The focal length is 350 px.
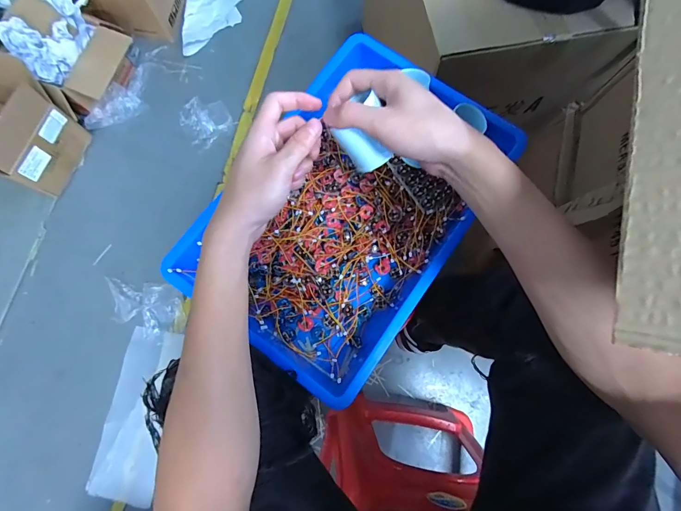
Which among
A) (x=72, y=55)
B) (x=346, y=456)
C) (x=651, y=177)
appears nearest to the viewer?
(x=651, y=177)

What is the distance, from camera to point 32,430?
921mm

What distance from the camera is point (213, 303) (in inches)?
11.26

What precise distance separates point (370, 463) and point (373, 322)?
269 millimetres

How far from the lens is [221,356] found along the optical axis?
0.939ft

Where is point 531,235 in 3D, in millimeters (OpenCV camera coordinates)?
(145, -15, 269)

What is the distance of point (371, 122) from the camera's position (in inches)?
10.95

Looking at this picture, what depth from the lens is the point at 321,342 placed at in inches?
19.27

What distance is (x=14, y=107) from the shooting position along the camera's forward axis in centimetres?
82.5

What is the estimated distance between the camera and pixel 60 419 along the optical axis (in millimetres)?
945

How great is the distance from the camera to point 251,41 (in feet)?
3.720

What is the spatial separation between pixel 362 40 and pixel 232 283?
41.3 cm

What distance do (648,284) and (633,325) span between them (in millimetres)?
22

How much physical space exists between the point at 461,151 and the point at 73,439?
3.995 feet

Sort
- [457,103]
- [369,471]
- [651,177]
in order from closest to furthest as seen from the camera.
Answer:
[651,177], [457,103], [369,471]

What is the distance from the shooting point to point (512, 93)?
748 millimetres

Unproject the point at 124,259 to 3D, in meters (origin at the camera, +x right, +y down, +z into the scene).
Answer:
(-0.616, 0.012, 1.000)

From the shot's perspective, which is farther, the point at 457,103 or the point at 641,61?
the point at 457,103

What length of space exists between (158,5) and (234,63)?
0.804ft

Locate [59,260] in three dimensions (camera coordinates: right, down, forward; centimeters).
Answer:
(-78.6, 1.5, 98.1)

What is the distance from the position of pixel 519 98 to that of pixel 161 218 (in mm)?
997

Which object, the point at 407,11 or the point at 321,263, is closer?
the point at 321,263
